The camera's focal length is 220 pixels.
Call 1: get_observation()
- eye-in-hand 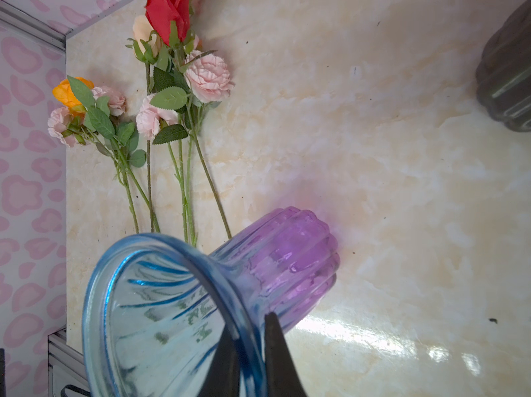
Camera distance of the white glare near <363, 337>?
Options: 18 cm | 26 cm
26 cm
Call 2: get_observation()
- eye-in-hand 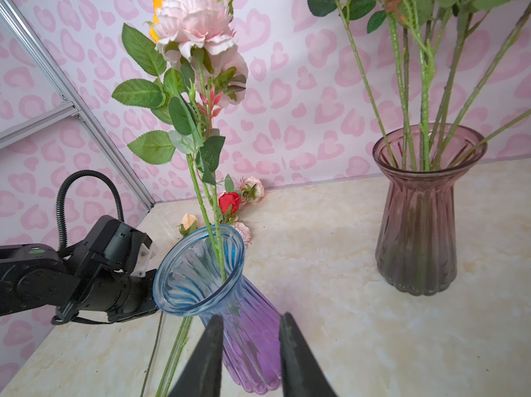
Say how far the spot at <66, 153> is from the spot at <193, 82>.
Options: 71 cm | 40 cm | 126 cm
71 cm
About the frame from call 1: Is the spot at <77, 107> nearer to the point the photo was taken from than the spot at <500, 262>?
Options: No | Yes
No
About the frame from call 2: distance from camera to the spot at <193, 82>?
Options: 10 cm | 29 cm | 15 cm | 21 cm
21 cm
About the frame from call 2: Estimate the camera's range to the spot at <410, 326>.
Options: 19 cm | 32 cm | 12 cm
32 cm
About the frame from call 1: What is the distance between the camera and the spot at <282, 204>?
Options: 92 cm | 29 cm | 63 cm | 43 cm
29 cm
